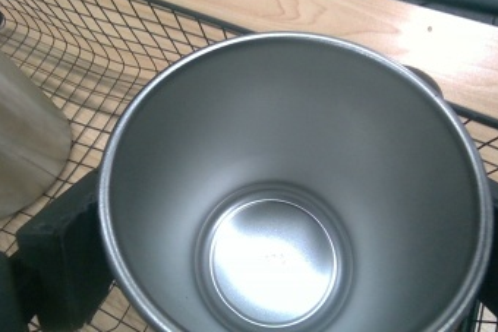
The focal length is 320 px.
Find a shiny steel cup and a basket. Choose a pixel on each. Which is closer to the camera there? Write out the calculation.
Shiny steel cup: pixel (296, 206), depth ≈ 11.4 cm
Basket: pixel (91, 35), depth ≈ 24.6 cm
Depths: 11.4 < 24.6
Answer: shiny steel cup
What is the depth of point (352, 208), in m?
0.10
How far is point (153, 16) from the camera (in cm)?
25.3
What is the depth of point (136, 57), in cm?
23.5
